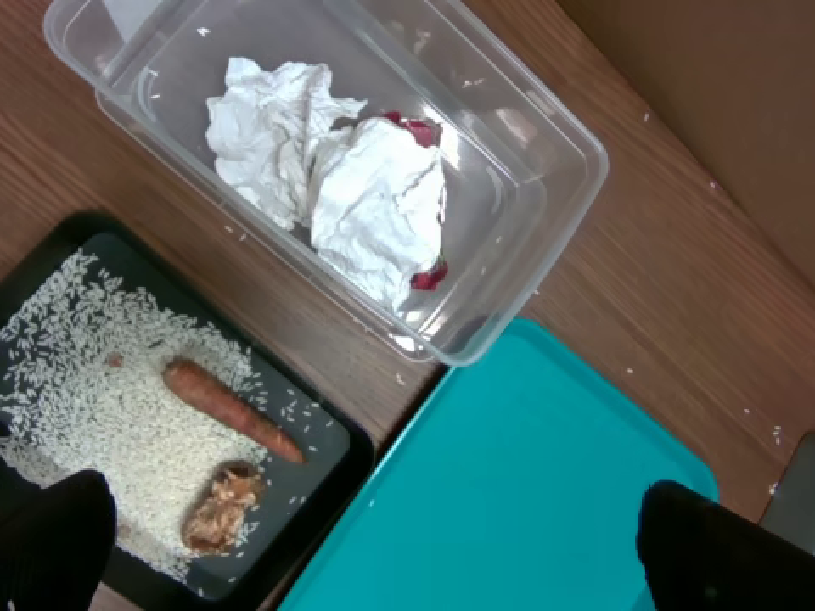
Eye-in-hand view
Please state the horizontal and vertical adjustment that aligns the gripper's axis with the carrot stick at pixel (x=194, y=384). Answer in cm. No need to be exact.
13 centimetres to the left, 14 centimetres down.

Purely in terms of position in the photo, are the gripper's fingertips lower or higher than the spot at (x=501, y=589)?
Higher.

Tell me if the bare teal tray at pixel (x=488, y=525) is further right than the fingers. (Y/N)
Y.

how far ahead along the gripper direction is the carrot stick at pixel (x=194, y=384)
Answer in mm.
250 millimetres.

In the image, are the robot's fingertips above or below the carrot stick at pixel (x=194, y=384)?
Below.

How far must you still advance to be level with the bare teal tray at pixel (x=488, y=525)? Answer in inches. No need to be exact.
11 inches.

